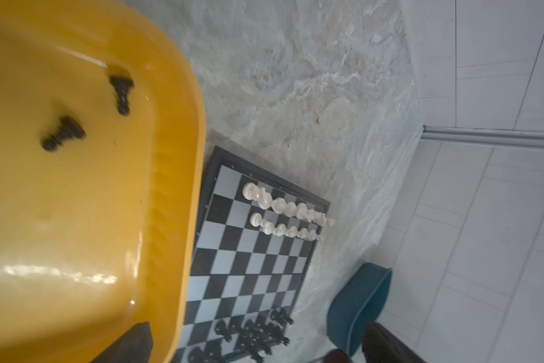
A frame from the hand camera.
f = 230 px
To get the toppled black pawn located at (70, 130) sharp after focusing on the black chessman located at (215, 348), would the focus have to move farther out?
no

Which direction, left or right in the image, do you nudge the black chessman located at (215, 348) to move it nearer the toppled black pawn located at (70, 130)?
left

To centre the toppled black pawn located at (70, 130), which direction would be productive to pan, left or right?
left

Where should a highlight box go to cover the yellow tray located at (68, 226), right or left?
left

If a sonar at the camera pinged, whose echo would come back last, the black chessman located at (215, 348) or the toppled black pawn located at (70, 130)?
the black chessman

